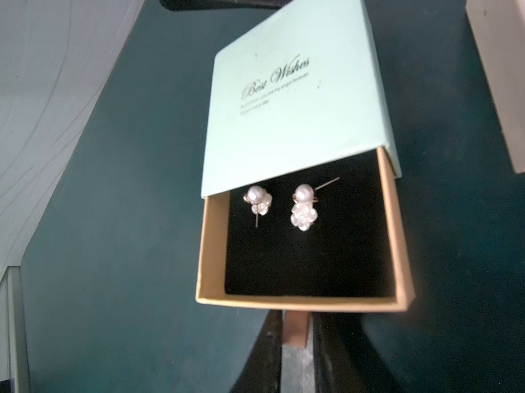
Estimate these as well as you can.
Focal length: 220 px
fingertip distance (the mint jewelry box at [298, 120]) ... 0.081 m.
Own-frame vertical fingertip shift toward the earring at [257, 197] ... Up.
the earring at [257, 197] offset from the fingertips along pointing direction ... 0.032 m.
L/R of the earring at [257, 197] w.r.t. gripper ... Left.
